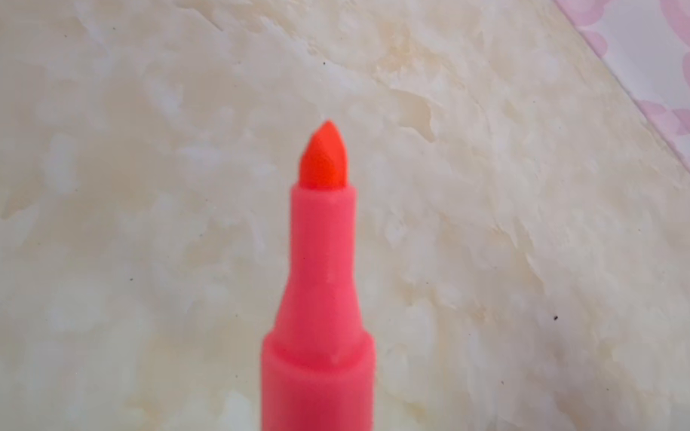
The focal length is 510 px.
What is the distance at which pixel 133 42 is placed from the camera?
240 millimetres

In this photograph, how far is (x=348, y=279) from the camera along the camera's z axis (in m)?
0.062

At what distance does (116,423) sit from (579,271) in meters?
0.328

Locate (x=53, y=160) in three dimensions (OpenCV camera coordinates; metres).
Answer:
(-0.126, -0.022, 0.209)

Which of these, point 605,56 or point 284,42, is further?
point 605,56

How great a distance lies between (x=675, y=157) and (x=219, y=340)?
0.486 metres

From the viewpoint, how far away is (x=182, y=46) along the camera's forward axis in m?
0.254

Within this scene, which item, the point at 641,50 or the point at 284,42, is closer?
the point at 284,42

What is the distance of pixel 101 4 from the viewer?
9.26 inches

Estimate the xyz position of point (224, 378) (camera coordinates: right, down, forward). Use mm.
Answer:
(-55, 68, 228)

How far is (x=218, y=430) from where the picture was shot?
8.74 inches

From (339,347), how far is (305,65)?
255mm

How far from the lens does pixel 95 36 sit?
0.230 m

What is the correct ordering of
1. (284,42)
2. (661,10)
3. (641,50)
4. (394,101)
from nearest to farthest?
(284,42) → (394,101) → (661,10) → (641,50)

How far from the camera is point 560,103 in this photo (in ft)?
1.423

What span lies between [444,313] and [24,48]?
25.4cm

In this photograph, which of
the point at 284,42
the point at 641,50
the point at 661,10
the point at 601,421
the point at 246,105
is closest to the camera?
the point at 246,105

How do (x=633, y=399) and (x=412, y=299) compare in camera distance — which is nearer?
(x=412, y=299)

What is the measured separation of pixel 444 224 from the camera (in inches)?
12.85

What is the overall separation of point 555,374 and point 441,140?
0.534ft

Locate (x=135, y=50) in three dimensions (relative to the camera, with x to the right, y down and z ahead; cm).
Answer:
(-10.4, -7.6, 24.0)

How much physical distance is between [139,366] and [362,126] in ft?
0.577

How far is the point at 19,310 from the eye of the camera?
0.624 ft
